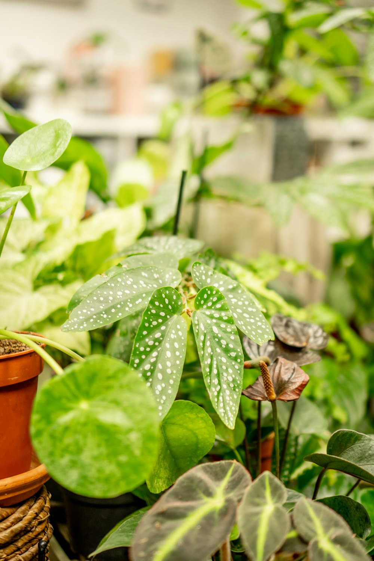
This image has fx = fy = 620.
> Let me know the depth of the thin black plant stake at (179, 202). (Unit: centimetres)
77.3 cm
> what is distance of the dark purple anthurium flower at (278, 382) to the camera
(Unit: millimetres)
563 mm
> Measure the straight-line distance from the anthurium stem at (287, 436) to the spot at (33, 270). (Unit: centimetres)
33.5 cm
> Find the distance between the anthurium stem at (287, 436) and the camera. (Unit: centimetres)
62.6 cm
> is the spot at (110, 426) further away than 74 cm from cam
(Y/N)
N
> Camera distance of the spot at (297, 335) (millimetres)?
631 mm
